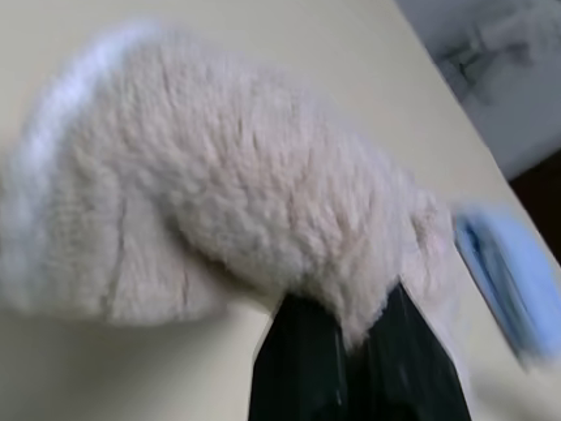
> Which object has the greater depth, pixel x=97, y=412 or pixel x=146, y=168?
pixel x=97, y=412
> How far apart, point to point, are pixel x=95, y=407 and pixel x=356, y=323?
17.0 cm
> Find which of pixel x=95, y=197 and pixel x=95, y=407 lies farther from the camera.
pixel x=95, y=407
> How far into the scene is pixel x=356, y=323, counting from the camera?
8.8 cm
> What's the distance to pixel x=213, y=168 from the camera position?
8.7 cm
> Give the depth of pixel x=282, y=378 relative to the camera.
7.9 cm
